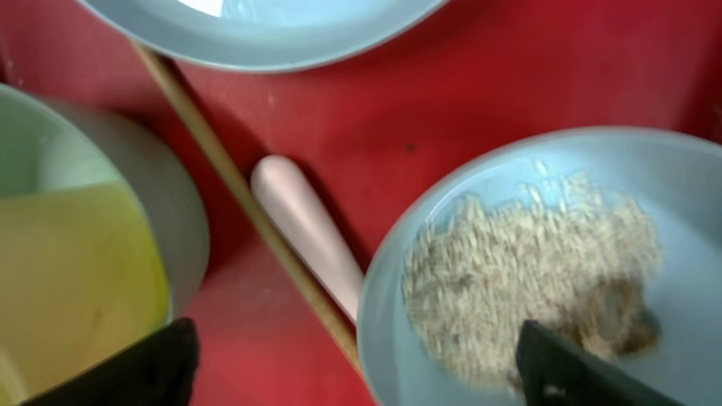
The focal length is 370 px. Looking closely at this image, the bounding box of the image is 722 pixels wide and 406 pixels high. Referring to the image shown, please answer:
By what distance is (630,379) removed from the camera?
0.064m

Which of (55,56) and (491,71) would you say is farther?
(55,56)

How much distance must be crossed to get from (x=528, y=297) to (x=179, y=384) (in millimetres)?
117

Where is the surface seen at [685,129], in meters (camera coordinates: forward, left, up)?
(0.121, -0.110, 0.024)

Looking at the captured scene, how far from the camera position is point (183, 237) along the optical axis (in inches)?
5.05

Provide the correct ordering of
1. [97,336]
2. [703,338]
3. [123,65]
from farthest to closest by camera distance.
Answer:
[123,65]
[703,338]
[97,336]

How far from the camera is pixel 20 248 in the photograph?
9.2 cm

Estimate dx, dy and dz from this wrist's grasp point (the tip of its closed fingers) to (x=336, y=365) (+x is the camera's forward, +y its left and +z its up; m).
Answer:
(0.078, 0.010, -0.043)

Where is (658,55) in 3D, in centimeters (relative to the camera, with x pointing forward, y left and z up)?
(11.6, -9.6, 4.7)

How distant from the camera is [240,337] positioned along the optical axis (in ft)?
0.581

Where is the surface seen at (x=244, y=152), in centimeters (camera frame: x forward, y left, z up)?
(14.7, 4.6, 2.0)

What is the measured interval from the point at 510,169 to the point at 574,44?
45 millimetres

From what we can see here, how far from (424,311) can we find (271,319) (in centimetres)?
7.3

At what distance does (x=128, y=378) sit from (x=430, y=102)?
11.6 cm

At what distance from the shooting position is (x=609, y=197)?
12.3 cm

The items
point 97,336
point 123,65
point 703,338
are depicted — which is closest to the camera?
point 97,336

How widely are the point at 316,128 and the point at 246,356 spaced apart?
119 mm

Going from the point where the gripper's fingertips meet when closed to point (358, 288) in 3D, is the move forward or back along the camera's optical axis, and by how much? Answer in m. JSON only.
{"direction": "forward", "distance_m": 0.056}

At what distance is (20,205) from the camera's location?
10.5cm

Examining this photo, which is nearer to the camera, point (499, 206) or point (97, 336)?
point (97, 336)

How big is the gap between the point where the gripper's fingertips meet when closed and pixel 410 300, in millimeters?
54

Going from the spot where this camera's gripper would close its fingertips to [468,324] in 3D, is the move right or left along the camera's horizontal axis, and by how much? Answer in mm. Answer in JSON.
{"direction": "right", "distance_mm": 44}

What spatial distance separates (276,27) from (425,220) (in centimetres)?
8.8

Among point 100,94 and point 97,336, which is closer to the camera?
point 97,336

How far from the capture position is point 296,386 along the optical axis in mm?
181

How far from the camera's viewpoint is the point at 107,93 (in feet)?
0.488

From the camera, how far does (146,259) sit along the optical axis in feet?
0.381
